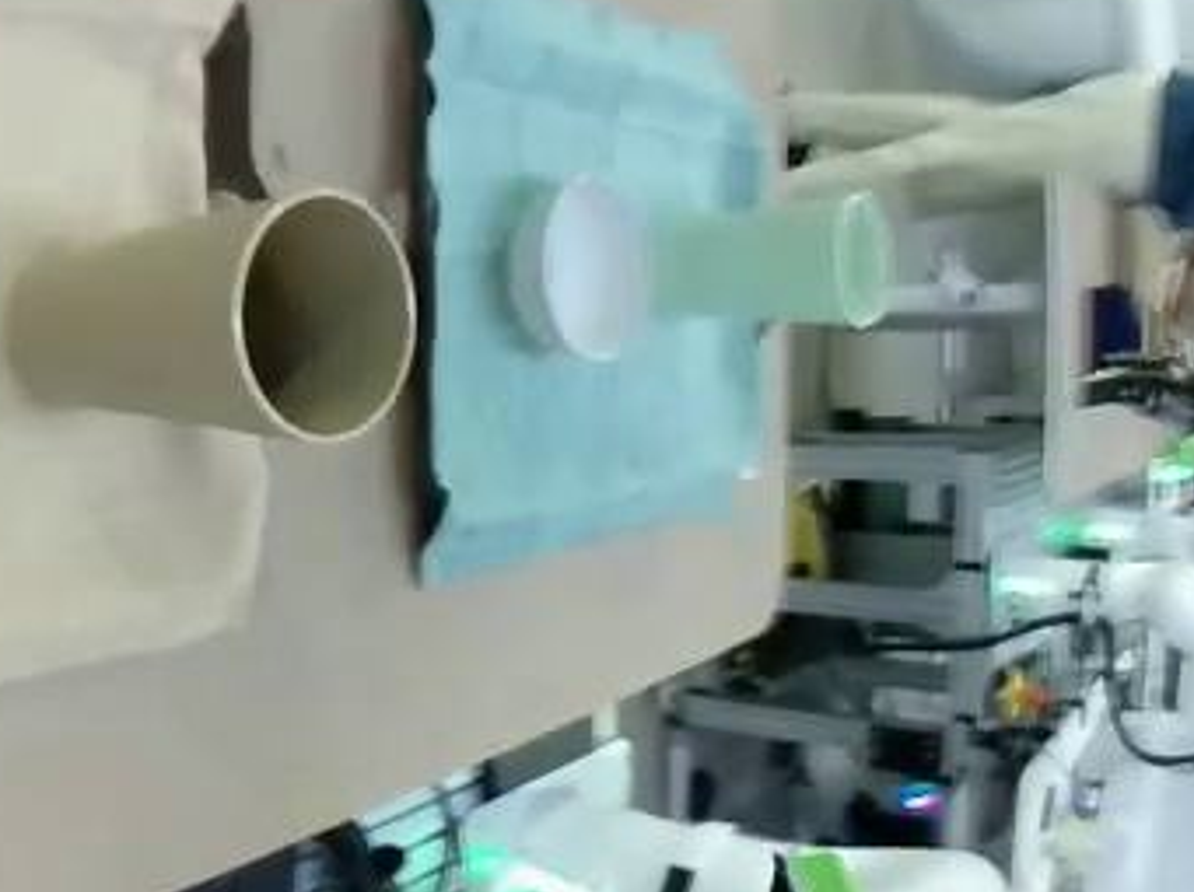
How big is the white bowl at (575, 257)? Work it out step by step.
Physical size ~ 10.5 cm
Edge pixels: (581, 180), (581, 355)
Apparent size = 355 - 180 = 175 px
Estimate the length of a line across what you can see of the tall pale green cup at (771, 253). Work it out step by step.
Physical size ~ 7.4 cm
Edge pixels: (768, 206), (776, 318)
Apparent size = sqrt((776 - 768)**2 + (318 - 206)**2) = 112 px
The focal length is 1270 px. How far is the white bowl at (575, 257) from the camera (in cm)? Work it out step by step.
Distance = focal length * physical size / apparent size = 1270 * 10.5 / 175 = 76.2 cm
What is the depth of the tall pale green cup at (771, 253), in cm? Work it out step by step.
Distance = focal length * physical size / apparent size = 1270 * 7.4 / 112 = 83.9 cm
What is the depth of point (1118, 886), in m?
2.222
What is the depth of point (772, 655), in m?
2.695
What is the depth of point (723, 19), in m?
0.980
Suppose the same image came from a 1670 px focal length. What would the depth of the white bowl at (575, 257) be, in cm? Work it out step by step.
Distance = focal length * physical size / apparent size = 1670 * 10.5 / 175 = 100.2 cm
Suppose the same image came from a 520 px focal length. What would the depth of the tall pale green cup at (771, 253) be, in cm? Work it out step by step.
Distance = focal length * physical size / apparent size = 520 * 7.4 / 112 = 34.4 cm
